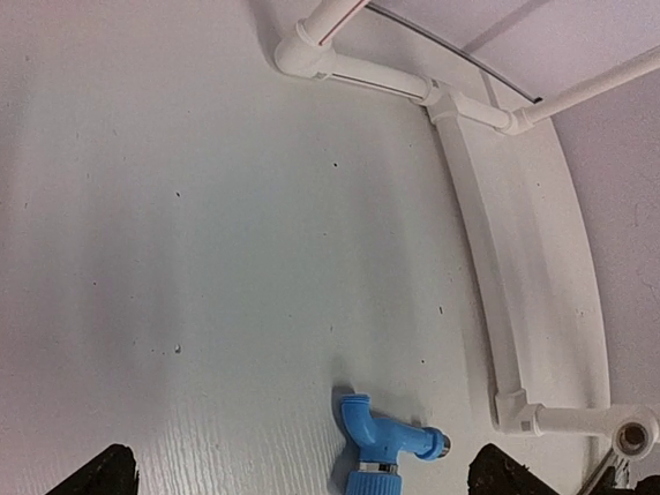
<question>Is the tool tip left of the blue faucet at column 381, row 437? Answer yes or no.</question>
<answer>yes</answer>
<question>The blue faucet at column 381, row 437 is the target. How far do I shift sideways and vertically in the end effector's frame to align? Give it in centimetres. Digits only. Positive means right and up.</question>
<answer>5.0, -12.4</answer>
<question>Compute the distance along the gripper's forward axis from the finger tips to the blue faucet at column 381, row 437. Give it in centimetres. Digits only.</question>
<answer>11.3</answer>
